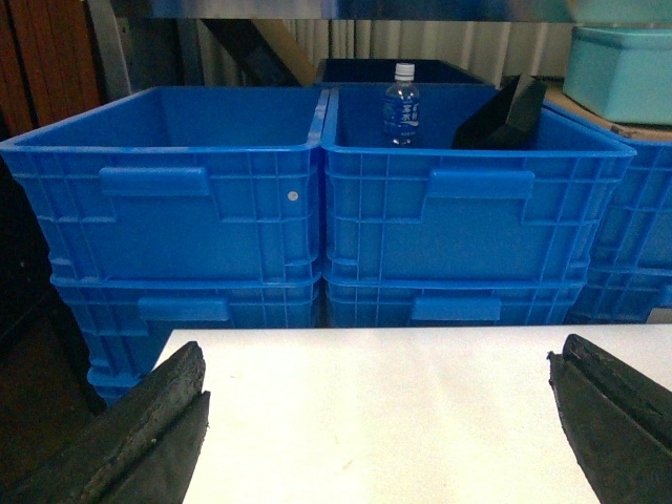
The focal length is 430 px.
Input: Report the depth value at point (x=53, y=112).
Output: 75 centimetres.
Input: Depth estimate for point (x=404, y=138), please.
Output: 73 centimetres.
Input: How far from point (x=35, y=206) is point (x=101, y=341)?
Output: 18 centimetres.
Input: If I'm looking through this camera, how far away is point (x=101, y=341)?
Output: 52 centimetres.
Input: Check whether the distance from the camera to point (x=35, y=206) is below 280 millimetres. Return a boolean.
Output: False
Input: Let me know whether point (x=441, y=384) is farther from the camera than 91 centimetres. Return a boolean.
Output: False
